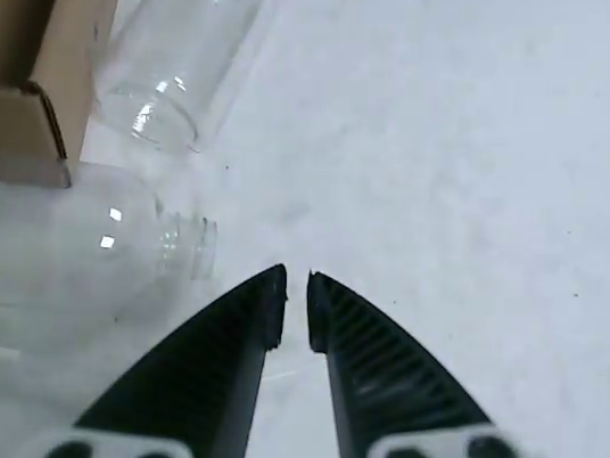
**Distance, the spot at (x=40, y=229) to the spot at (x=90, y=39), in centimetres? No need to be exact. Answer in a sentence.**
Measured in 3D, the distance from the spot at (x=40, y=229) to the spot at (x=90, y=39) is 7 cm.

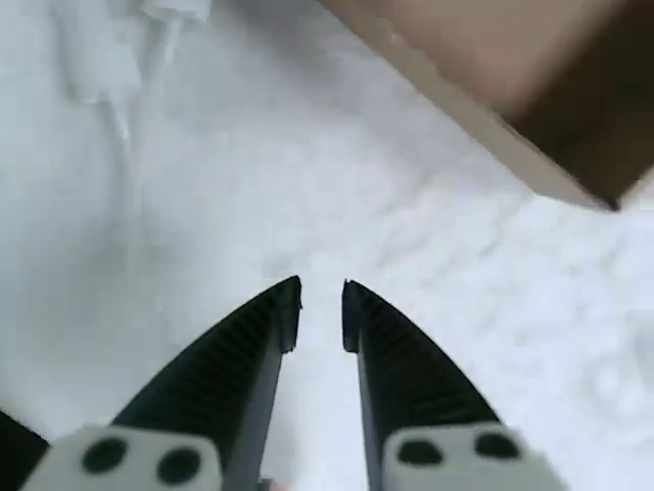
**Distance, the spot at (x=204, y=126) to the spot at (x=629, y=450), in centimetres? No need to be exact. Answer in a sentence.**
Measured in 3D, the distance from the spot at (x=204, y=126) to the spot at (x=629, y=450) is 25 cm.

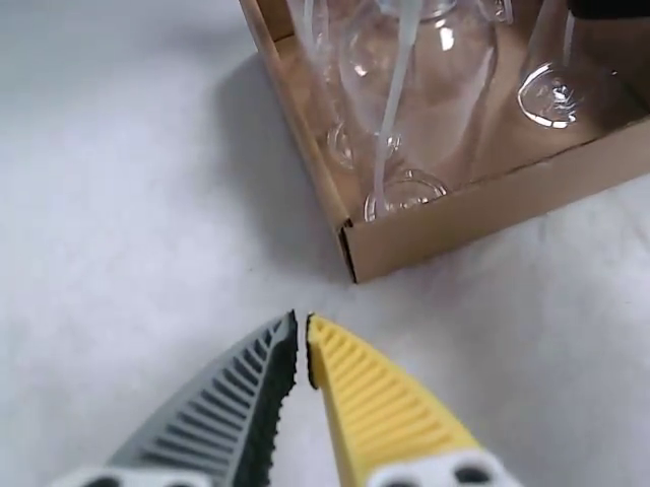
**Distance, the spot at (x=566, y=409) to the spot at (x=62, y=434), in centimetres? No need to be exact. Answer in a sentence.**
Measured in 3D, the distance from the spot at (x=566, y=409) to the spot at (x=62, y=434) is 20 cm.

